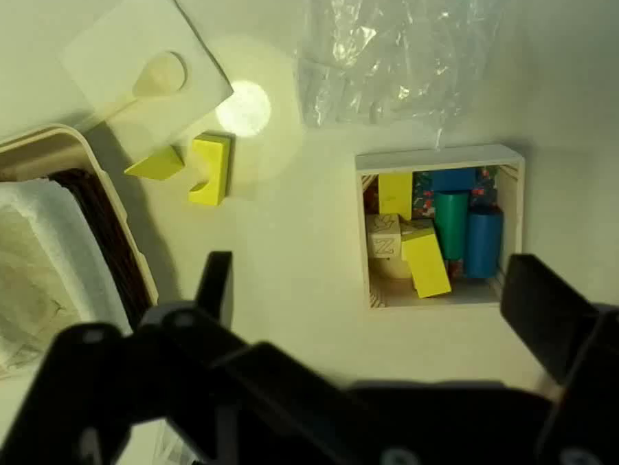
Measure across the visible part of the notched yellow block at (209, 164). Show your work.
True size ≈ 6.4 cm
Edges: (205, 204), (212, 135)
Apparent size = √((212 − 205)² + (204 − 135)²) = 69 px
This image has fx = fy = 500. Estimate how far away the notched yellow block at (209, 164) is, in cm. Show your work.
Distance from the camera = focal length × true size ÷ apparent size = 500 × 6.4 ÷ 69 = 46.4 cm
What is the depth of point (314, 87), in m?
0.452
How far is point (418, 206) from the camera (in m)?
0.473
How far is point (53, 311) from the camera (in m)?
0.537
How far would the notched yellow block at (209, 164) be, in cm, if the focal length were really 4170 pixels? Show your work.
Distance from the camera = focal length × true size ÷ apparent size = 4170 × 6.4 ÷ 69 = 386.8 cm
